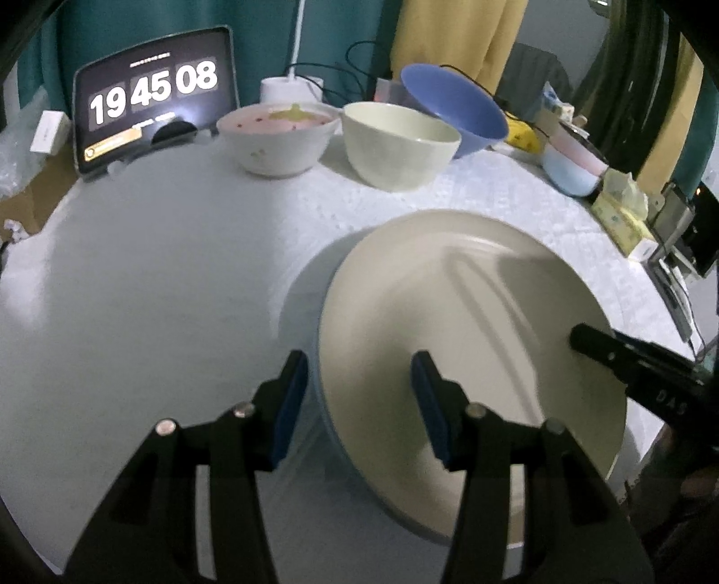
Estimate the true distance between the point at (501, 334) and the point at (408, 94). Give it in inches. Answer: 10.9
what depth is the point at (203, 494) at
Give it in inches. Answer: 3.4
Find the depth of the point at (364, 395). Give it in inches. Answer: 4.4
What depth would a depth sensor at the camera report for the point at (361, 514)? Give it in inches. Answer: 3.7
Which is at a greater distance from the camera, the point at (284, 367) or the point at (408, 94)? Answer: point at (408, 94)
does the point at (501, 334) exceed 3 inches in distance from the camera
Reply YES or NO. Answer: YES
